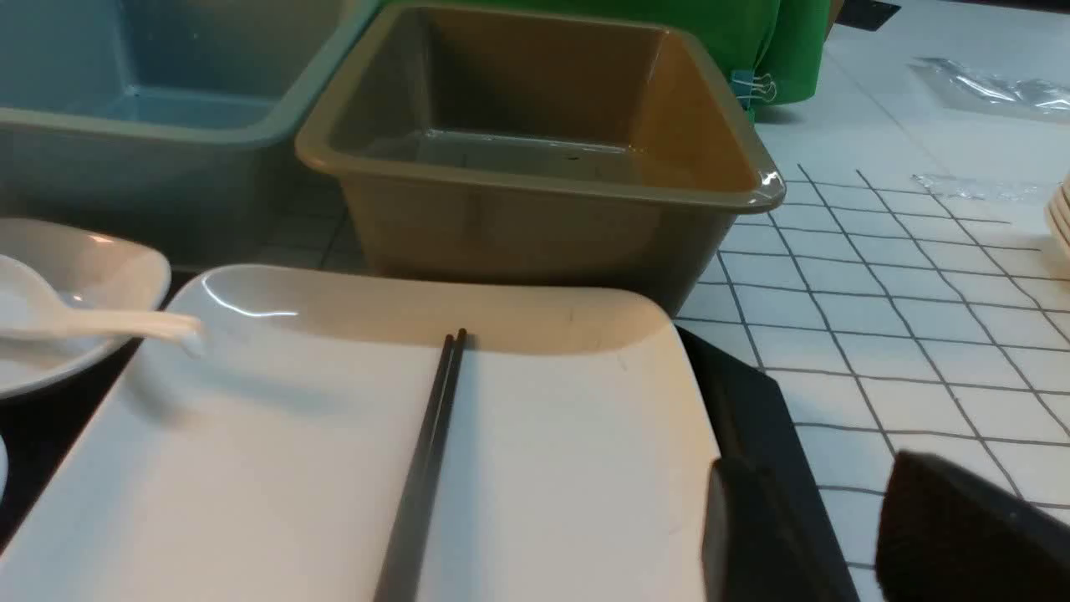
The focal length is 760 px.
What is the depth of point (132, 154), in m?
0.346
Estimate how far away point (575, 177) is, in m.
0.558
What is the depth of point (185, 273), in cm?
39.1
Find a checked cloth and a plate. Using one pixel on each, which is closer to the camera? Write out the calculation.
Checked cloth: at (919, 335), depth ~ 43.1 cm
Plate: at (292, 469), depth ~ 29.7 cm
Depths: 29.7 < 43.1
Closer: plate
